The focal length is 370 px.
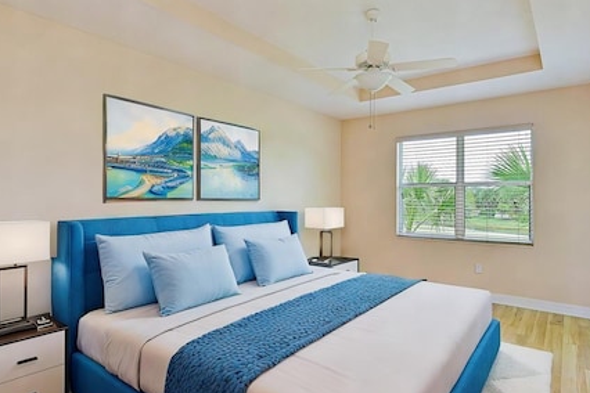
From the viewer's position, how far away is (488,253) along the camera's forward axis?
439 cm

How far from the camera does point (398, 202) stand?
17.0 ft

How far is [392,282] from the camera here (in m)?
3.00

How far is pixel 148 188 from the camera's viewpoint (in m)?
3.27

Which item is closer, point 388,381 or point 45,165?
point 388,381

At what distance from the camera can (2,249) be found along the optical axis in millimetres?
2196

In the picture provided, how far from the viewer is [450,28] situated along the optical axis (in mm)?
2915

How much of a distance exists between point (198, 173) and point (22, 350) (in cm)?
190

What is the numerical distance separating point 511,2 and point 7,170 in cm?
362

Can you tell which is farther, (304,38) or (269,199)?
(269,199)

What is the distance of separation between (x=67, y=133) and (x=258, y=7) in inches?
65.8

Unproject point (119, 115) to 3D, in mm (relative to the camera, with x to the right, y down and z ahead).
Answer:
(-1394, -653, 3071)

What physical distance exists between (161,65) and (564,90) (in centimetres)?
422

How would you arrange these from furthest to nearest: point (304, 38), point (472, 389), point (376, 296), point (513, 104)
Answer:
point (513, 104) > point (304, 38) > point (376, 296) > point (472, 389)

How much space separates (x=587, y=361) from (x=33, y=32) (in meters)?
4.78

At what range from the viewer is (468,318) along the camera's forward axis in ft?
7.33

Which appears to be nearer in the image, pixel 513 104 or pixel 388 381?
pixel 388 381

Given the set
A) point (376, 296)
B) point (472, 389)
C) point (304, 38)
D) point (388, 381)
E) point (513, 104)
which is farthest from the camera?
point (513, 104)

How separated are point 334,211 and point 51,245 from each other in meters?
3.02

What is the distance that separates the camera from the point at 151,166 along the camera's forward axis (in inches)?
129

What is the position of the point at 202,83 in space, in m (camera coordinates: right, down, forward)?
(-0.89, -1.11, 3.69)

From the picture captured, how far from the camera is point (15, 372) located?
2224 millimetres

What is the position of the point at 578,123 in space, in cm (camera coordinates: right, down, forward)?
(311, -80, 378)
